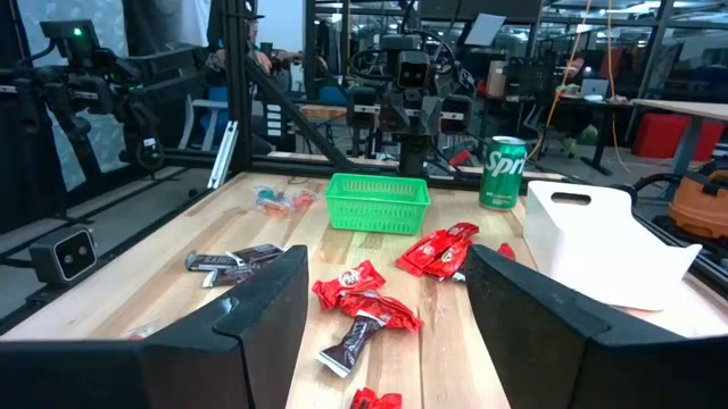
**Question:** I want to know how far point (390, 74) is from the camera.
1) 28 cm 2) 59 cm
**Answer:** 2

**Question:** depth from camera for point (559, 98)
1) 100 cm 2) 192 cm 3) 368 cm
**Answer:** 3

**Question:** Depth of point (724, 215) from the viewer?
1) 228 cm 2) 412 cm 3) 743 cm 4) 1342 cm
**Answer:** 1

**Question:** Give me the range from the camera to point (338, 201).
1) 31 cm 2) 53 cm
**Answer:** 2

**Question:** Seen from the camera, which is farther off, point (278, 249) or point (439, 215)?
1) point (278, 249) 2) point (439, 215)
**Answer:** 2

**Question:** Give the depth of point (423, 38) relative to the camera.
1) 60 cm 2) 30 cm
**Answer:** 1

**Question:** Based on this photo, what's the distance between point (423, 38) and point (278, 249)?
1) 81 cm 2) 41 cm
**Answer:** 2

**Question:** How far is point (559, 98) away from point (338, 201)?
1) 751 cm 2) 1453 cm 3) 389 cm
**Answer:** 3

